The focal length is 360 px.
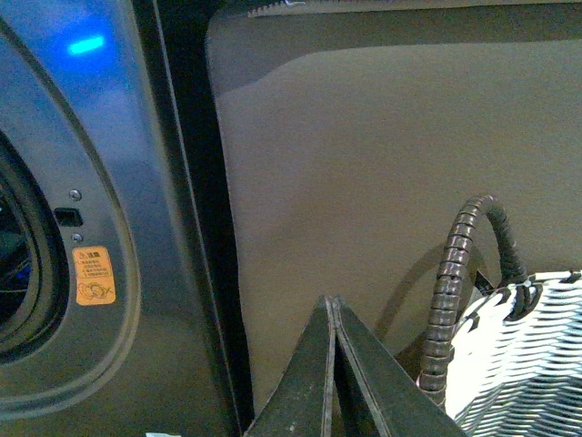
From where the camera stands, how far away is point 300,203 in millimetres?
266

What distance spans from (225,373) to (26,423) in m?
0.260

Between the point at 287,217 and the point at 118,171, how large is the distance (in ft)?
0.405

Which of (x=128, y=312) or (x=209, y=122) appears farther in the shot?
(x=128, y=312)

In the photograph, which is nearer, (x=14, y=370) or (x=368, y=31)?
(x=368, y=31)

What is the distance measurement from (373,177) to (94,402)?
0.372 m

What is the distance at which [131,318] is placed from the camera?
0.322m

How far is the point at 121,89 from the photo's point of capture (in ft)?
0.721

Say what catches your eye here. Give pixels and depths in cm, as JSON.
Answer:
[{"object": "washing machine", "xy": [101, 209], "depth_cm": 27.0}, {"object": "ribbed dark handle", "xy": [455, 291], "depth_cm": 15.4}, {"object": "tan upholstered panel", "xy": [391, 182], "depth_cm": 25.1}, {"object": "grey-white woven basket", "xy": [523, 365], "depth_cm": 29.7}]

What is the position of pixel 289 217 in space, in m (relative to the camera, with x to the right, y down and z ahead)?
(-0.001, -0.004, 0.273)

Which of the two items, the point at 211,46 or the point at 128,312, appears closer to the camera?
the point at 211,46

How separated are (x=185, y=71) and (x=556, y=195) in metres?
0.262

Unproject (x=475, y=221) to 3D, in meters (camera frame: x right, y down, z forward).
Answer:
(0.086, -0.001, 0.169)

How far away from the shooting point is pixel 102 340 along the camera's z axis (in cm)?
34.1

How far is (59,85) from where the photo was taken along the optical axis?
0.732 feet

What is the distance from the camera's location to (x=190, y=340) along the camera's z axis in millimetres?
324

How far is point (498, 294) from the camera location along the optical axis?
0.229 metres

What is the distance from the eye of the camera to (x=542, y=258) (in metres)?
0.265
